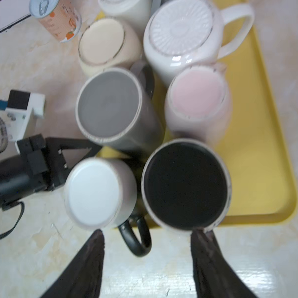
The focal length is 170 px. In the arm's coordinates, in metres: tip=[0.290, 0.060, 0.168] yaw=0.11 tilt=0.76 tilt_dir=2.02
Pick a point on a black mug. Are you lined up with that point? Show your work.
Black mug: at (185, 184)
Going straight down, the gripper lands at: (164, 218)
Error right in the picture ≈ 0.020 m
Error up in the picture ≈ 0.027 m
Picture right, in the arm's axes = (cos(yaw), sin(yaw)) = (cos(0.11), sin(0.11)) = (0.994, 0.110)
Picture up, in the arm's axes = (-sin(yaw), cos(yaw)) = (-0.110, 0.994)
Move = error right · picture right + error up · picture up = 0.020 · (0.994, 0.110) + 0.027 · (-0.110, 0.994) = (0.017, 0.029) m
New position = tip + move = (0.290, 0.060) + (0.017, 0.029) = (0.307, 0.089) m
Length of the move = √(0.017² + 0.029²) = 0.034 m
Lined up (within 0.02 m)? 0.034 ≥ 0.02, so no
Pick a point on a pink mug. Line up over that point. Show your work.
Pink mug: at (197, 95)
Going straight down, the gripper lands at: (164, 218)
Error right in the picture ≈ 0.036 m
Error up in the picture ≈ 0.102 m
Picture right, in the arm's axes = (cos(yaw), sin(yaw)) = (cos(0.11), sin(0.11)) = (0.994, 0.110)
Picture up, in the arm's axes = (-sin(yaw), cos(yaw)) = (-0.110, 0.994)
Move = error right · picture right + error up · picture up = 0.036 · (0.994, 0.110) + 0.102 · (-0.110, 0.994) = (0.025, 0.105) m
New position = tip + move = (0.290, 0.060) + (0.025, 0.105) = (0.315, 0.165) m
Length of the move = √(0.025² + 0.105²) = 0.108 m
Lined up to begin with (within 0.02 m)? 0.108 ≥ 0.02, so no
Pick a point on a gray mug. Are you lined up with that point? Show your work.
Gray mug: at (106, 103)
Going straight down, the gripper lands at: (164, 218)
Error right in the picture ≈ -0.051 m
Error up in the picture ≈ 0.102 m
Picture right, in the arm's axes = (cos(yaw), sin(yaw)) = (cos(0.11), sin(0.11)) = (0.994, 0.110)
Picture up, in the arm's axes = (-sin(yaw), cos(yaw)) = (-0.110, 0.994)
Move = error right · picture right + error up · picture up = -0.051 · (0.994, 0.110) + 0.102 · (-0.110, 0.994) = (-0.062, 0.096) m
New position = tip + move = (0.290, 0.060) + (-0.062, 0.096) = (0.228, 0.156) m
Length of the move = √((-0.062)² + 0.096²) = 0.114 m
Lined up (within 0.02 m)? 0.114 ≥ 0.02, so no
